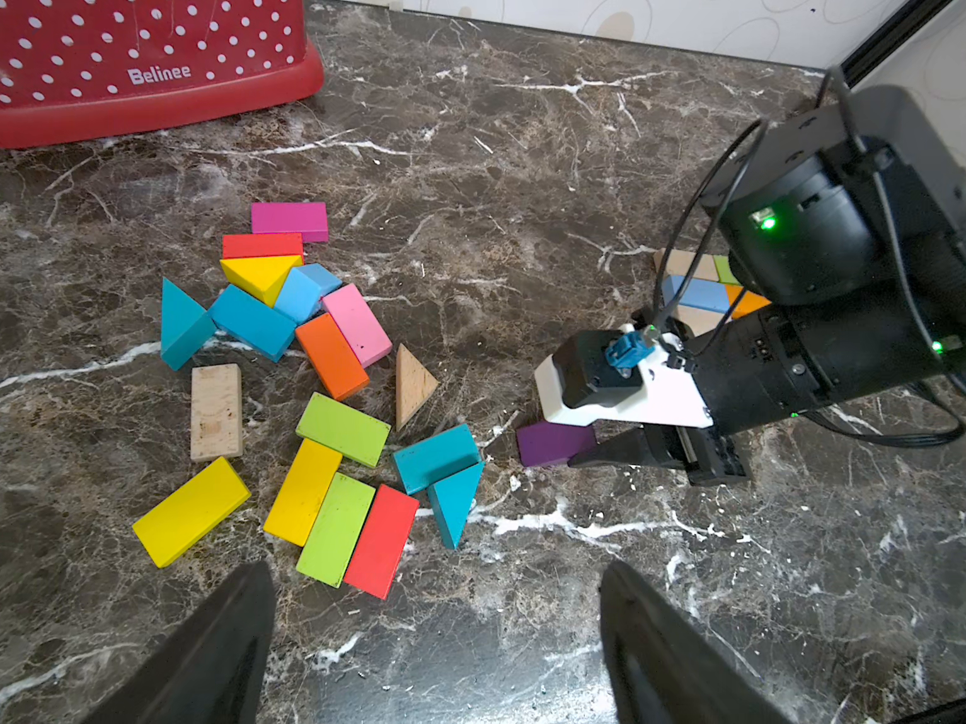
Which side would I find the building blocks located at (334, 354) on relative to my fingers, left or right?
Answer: Left.
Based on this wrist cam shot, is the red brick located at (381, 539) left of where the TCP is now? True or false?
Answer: True.
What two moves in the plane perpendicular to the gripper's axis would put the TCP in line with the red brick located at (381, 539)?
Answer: 3.3 cm left, then 14.4 cm down.
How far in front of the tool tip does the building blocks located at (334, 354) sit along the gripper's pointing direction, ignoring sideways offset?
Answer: About 21.8 cm.
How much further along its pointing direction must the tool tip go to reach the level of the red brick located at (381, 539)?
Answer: About 13.2 cm.
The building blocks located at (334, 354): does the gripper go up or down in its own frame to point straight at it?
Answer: Down.
